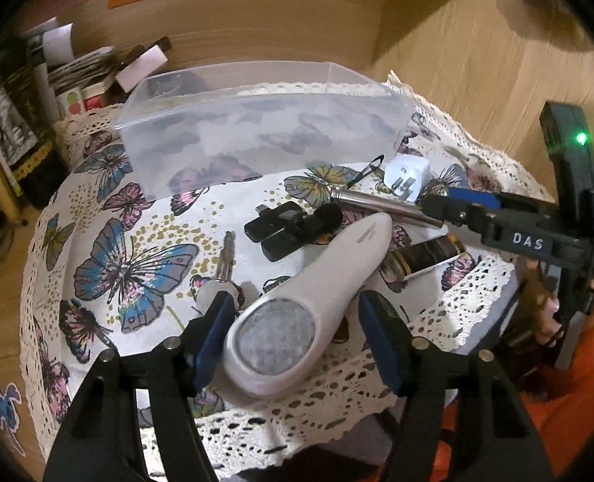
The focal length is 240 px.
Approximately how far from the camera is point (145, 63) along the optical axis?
20.0cm

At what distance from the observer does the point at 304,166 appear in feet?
0.684

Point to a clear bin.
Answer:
[259, 139]

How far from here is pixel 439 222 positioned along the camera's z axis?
17.8 centimetres

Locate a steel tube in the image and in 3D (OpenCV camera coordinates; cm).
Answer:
(384, 206), at (6.8, -2.7, 17.8)

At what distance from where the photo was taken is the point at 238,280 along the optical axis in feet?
0.456

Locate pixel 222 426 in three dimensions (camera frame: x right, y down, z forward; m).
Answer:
(-0.035, 0.088, 0.085)

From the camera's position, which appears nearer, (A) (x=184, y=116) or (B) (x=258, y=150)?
(A) (x=184, y=116)

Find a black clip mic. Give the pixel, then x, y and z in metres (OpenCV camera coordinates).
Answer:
(294,227), at (-0.002, -0.009, 0.157)

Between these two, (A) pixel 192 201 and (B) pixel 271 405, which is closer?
(B) pixel 271 405

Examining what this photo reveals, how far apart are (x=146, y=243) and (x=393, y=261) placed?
171 millimetres

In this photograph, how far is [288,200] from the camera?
0.614 ft

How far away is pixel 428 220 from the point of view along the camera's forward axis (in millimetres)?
180

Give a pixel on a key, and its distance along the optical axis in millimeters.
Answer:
(224, 264), 145 millimeters

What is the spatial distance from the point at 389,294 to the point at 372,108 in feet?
0.499

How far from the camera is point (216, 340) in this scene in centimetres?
8.3

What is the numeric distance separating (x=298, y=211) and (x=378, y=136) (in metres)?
0.121

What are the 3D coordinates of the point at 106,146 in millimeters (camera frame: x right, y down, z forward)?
(-225, -110, 199)

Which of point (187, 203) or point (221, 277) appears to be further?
point (187, 203)

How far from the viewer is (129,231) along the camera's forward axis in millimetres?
145

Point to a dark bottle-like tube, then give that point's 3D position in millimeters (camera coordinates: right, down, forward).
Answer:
[426,258], at (92, 13, 152)

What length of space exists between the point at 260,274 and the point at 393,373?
0.322 feet
